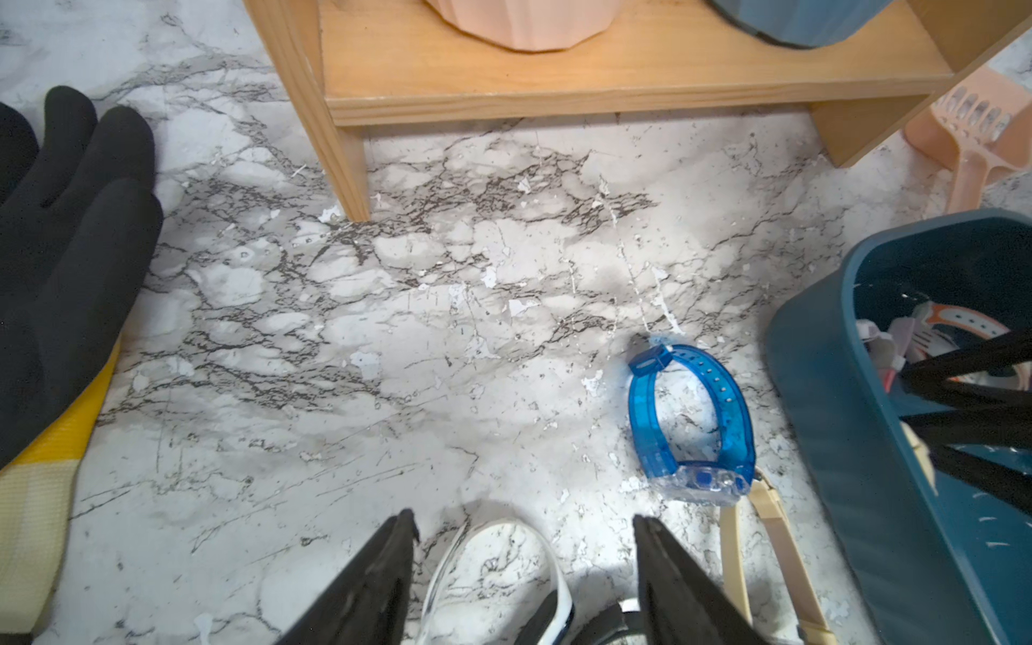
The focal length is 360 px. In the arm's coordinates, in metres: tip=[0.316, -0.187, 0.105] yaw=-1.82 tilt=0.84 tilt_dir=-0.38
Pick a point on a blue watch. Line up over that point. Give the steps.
Blue watch: pixel (711, 482)
Going straight down, the gripper lands at: (495, 505)
Gap right in the image ≈ 0.095 m
Gap up in the image ≈ 0.010 m
Image right, in the arm's axes = (cos(yaw), sin(yaw)) = (cos(-1.82), sin(-1.82)) = (-0.247, -0.969)
Image up, in the arm's axes = (-sin(yaw), cos(yaw)) = (0.969, -0.247)
Move = gap right × image right + gap up × image up = 0.095 × (-0.247, -0.969) + 0.010 × (0.969, -0.247) = (-0.014, -0.095) m
New position = tip + move = (0.316, -0.187) + (-0.014, -0.095) = (0.302, -0.282) m
Length of the move = √((-0.014)² + (-0.095)²) = 0.096 m
Lined up before the move (within 0.02 m)? 0.096 ≥ 0.02, so no
